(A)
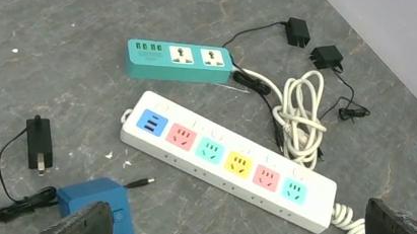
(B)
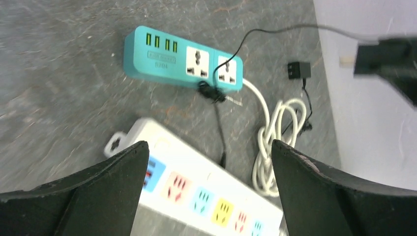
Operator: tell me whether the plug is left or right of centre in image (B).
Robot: Right
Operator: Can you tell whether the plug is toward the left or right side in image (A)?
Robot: Left
